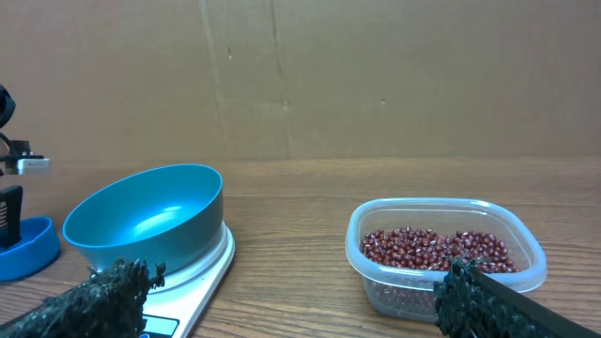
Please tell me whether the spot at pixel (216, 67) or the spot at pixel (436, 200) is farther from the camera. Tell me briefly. The more distant is the spot at pixel (216, 67).
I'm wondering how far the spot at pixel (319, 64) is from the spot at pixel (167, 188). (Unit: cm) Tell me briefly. 34.5 centimeters or so.
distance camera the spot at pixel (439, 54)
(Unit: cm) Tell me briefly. Estimated at 51.6 centimeters.
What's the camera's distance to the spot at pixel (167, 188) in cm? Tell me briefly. I'd estimate 41.8 centimeters.
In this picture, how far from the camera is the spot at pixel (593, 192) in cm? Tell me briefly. 42.9 centimeters, roughly.
